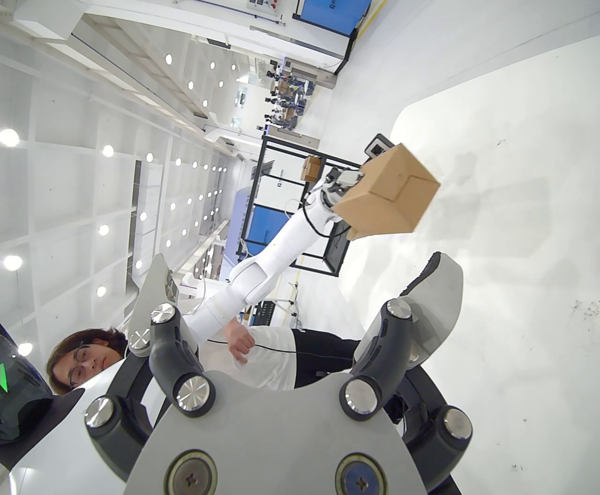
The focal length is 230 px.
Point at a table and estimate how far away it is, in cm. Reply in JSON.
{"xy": [515, 211], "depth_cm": 29.2}
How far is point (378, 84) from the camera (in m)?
2.563
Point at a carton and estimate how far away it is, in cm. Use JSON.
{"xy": [389, 192], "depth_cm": 26.5}
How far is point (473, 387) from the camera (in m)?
0.292
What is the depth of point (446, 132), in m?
0.458
